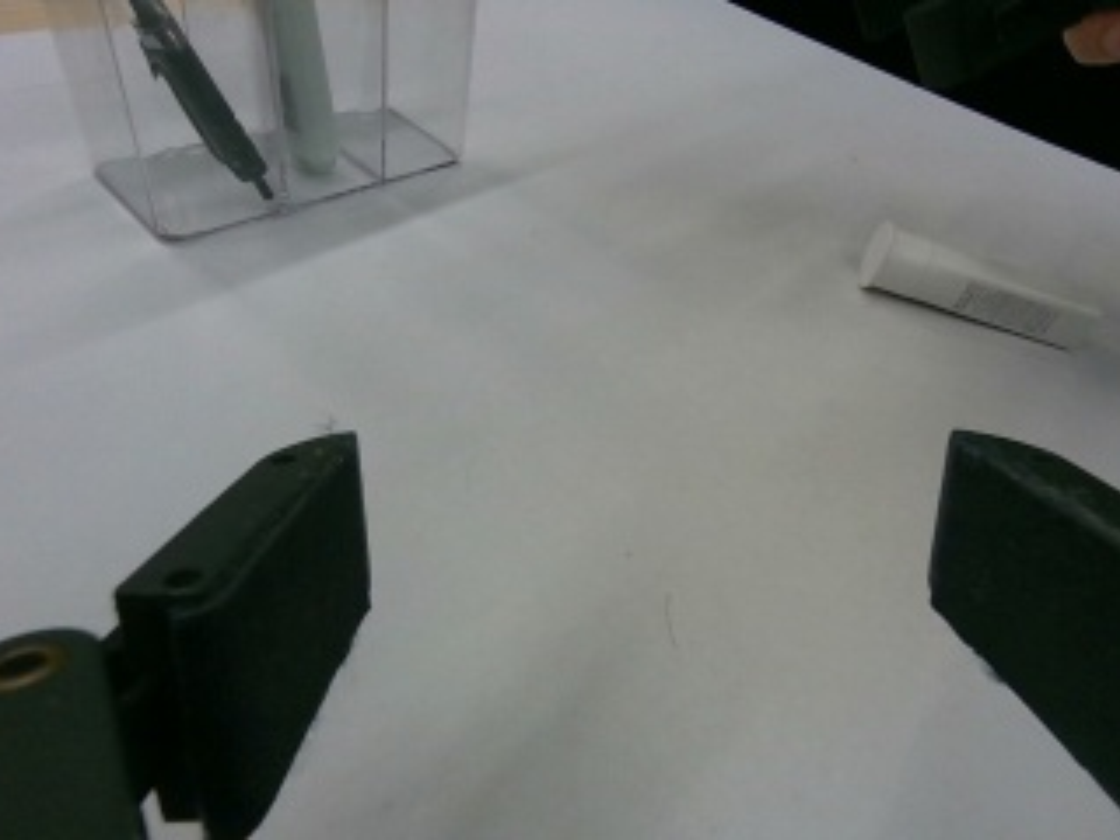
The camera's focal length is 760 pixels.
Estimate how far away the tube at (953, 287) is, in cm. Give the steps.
Real size ≈ 9.3 cm
Edge pixels: (865, 250), (1081, 342)
Size in the image = √((1081 − 865)² + (342 − 250)²) = 235 px
Distance = focal length × real size ÷ size in the image = 760 × 9.3 ÷ 235 = 30.1 cm
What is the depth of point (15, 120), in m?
0.282
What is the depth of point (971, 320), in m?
0.310
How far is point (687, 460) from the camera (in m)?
0.223
